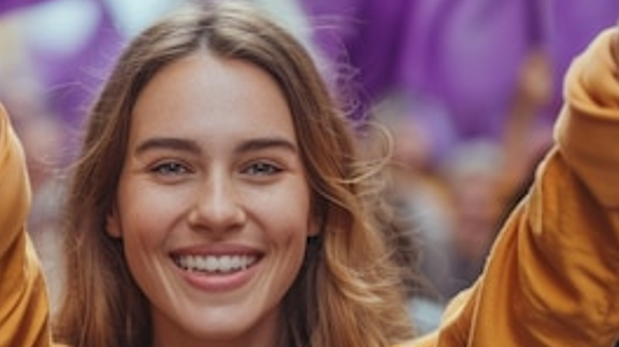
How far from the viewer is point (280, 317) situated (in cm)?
213

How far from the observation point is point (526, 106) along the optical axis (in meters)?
6.30

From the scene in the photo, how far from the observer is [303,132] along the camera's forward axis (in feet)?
6.60

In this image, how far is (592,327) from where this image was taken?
1.77m

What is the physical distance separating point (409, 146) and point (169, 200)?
7451mm

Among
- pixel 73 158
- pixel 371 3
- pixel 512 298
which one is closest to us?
pixel 512 298

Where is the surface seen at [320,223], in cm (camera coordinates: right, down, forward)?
(1, 7, 211)

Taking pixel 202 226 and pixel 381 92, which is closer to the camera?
pixel 202 226

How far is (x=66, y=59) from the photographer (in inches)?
370

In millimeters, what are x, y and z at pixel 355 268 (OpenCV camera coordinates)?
(65, 136, 2139)

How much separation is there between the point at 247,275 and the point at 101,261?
0.89 ft

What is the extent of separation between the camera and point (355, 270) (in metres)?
2.13

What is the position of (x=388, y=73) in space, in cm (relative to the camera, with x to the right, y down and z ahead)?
(35, -45, 672)

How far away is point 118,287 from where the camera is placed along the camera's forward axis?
6.91ft

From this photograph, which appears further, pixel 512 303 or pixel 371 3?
pixel 371 3

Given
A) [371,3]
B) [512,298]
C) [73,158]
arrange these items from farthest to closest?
[371,3] → [73,158] → [512,298]

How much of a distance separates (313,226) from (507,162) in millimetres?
4196

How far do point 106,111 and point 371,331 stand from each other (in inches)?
18.8

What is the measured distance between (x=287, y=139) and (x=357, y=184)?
185mm

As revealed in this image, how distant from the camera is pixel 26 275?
72.5 inches

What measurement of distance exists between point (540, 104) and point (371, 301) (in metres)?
4.76

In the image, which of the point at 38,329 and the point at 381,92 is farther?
the point at 381,92

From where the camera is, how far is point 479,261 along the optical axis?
17.7ft
